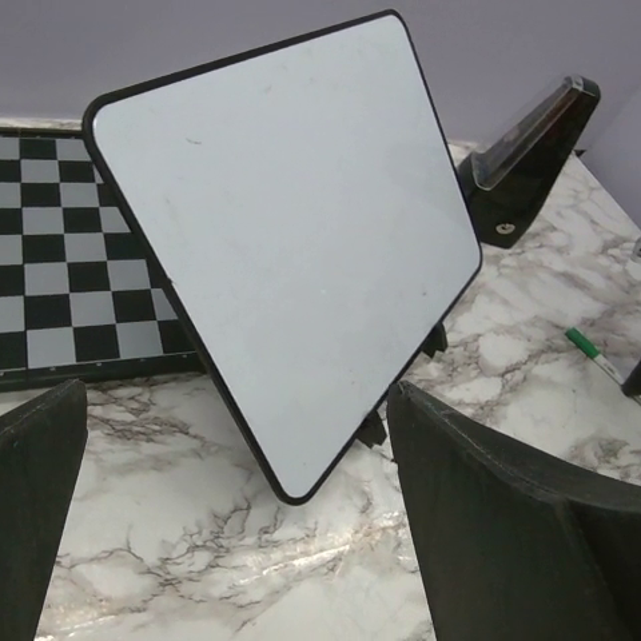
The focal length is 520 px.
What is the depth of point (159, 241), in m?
0.31
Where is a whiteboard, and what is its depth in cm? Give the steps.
Position in the image: (281, 174)
Edge pixels: (236, 56), (361, 423)
Apparent size = sqrt((361 - 236)^2 + (423 - 56)^2) = 388 px
Real size ≈ 29.6 cm
Distance = focal length * real size / apparent size = 520 * 29.6 / 388 = 39.7 cm
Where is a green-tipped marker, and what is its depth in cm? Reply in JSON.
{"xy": [574, 337], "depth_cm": 61.1}
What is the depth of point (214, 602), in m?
0.36
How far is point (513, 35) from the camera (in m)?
0.69
